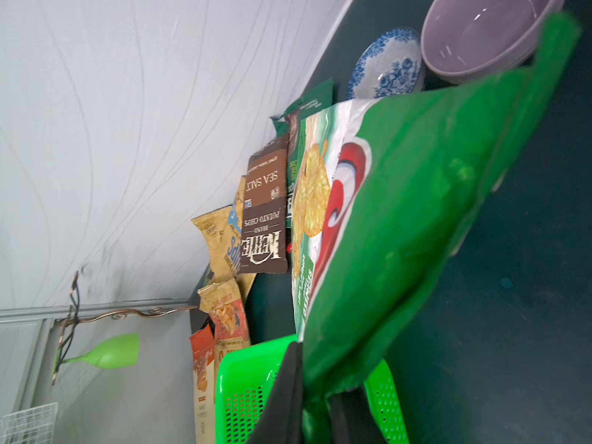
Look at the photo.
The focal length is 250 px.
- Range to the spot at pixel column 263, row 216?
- Around 55.7 centimetres
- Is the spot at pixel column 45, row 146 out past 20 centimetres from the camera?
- Yes
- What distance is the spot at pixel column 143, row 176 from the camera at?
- Around 61.6 centimetres
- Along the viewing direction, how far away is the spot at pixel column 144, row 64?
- Around 45.8 centimetres
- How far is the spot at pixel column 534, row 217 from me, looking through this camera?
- Around 21.8 centimetres
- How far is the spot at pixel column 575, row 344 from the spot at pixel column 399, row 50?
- Around 34.3 centimetres
